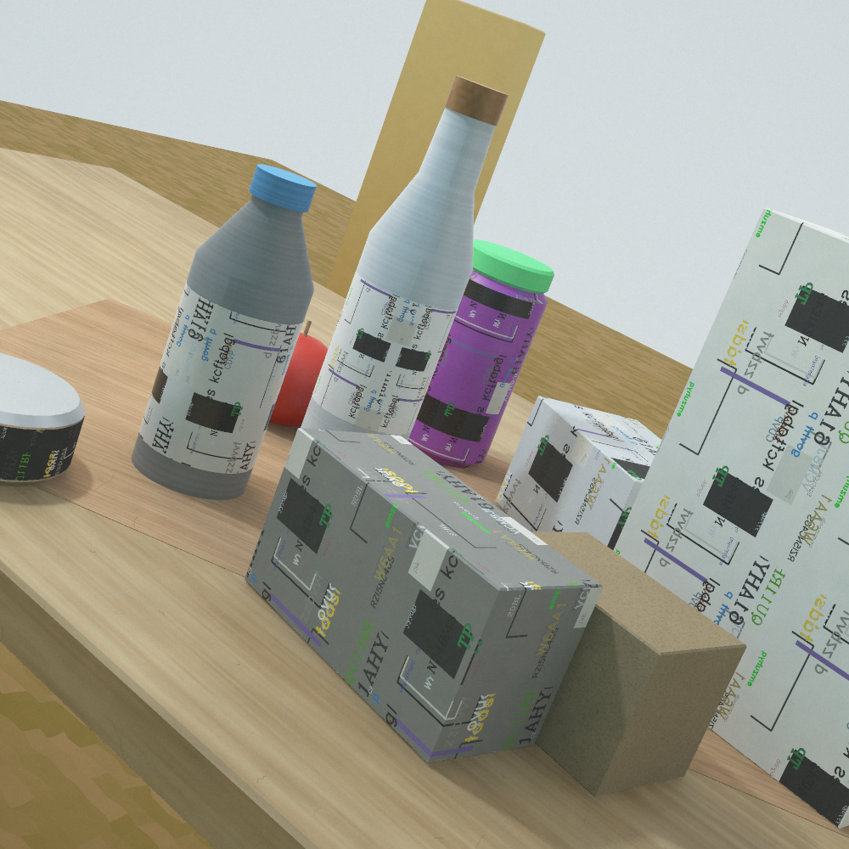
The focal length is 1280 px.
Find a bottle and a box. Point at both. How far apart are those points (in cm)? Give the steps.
Bottle: pixel (409, 280), depth ≈ 67.7 cm
Box: pixel (419, 593), depth ≈ 48.7 cm
Gap across the image ≈ 14.0 cm
Depth gap = 67.7 - 48.7 = 19.0 cm
Distance = √(gap across the image² + depth gap²) = √(14.0² + 19.0²) = 23.6 cm
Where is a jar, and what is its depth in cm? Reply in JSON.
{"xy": [481, 356], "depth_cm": 79.9}
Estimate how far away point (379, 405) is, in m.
0.70
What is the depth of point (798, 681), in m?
0.56
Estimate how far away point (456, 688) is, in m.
0.47
